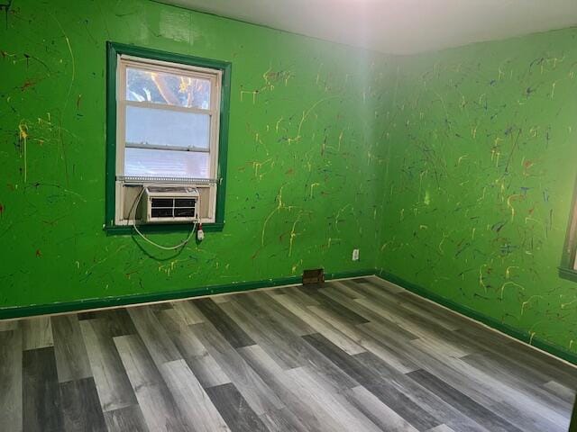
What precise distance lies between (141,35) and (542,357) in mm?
3717

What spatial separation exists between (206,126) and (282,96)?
72cm

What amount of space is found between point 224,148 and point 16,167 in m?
1.49

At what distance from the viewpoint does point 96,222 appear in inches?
126

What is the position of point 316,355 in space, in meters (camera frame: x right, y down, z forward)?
(0.19, 0.94, 2.85)

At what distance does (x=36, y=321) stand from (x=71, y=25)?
81.4 inches

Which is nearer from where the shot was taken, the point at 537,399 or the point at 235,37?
the point at 537,399

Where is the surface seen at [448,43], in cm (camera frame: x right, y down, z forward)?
(138, -149, 367)

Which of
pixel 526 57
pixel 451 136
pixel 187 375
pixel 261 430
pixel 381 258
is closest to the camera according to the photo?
pixel 261 430

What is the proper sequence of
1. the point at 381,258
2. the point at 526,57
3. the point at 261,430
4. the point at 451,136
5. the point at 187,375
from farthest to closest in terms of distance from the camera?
1. the point at 381,258
2. the point at 451,136
3. the point at 526,57
4. the point at 187,375
5. the point at 261,430

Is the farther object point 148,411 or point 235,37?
point 235,37

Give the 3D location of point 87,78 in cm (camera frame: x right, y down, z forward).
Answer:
(-142, -97, 300)

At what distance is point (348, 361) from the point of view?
2812 millimetres

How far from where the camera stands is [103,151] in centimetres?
314

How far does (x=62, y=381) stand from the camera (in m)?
2.35

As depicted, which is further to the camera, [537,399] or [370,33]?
[370,33]

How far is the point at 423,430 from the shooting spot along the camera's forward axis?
2.17 metres

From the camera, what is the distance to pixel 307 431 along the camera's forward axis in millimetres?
2088

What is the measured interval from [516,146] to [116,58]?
120 inches

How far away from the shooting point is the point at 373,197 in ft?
14.7

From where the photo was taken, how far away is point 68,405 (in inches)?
84.7

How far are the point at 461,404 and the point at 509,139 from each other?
2033mm

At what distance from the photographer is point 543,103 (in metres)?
3.11
